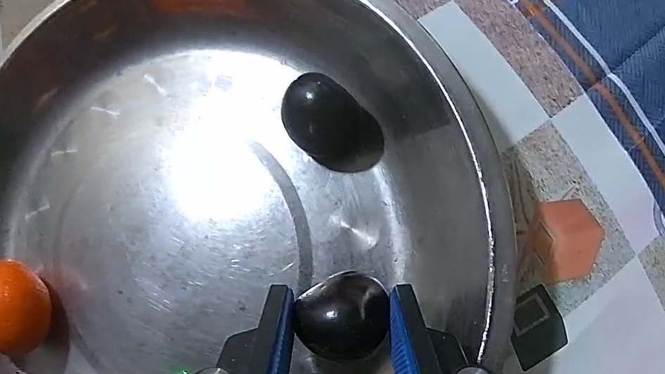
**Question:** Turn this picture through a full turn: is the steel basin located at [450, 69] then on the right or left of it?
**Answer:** right

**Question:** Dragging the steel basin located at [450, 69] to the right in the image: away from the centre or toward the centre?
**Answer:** away from the centre

